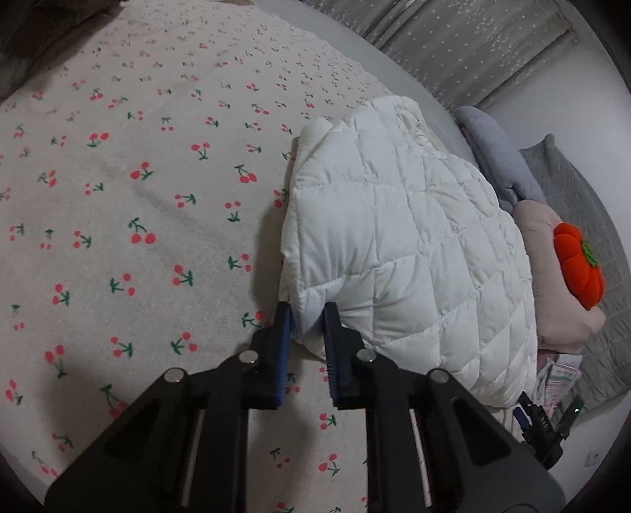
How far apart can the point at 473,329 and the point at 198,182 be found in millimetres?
204

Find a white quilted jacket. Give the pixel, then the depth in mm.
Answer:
[394,236], 137 mm

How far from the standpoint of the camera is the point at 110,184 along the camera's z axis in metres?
0.100

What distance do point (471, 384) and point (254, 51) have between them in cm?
41.7

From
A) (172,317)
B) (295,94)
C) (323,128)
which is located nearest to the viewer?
(172,317)

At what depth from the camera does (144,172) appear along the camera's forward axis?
0.372ft

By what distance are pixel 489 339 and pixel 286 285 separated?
15.6 cm

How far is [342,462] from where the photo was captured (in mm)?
110

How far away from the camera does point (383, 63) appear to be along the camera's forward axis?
0.677 meters

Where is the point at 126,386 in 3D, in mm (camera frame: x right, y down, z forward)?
(-78, 58, 75)

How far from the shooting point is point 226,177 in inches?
5.62

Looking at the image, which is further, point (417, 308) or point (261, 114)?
point (261, 114)

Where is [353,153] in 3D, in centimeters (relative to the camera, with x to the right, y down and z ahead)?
(3.2, -6.7, 14.8)

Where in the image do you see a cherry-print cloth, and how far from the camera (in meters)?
(138, 197), 0.108 meters

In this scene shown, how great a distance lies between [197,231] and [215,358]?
0.066 m

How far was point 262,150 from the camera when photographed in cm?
16.7

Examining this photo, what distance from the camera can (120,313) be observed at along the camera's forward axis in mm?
86

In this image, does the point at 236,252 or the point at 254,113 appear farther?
the point at 254,113

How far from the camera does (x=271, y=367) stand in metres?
0.077
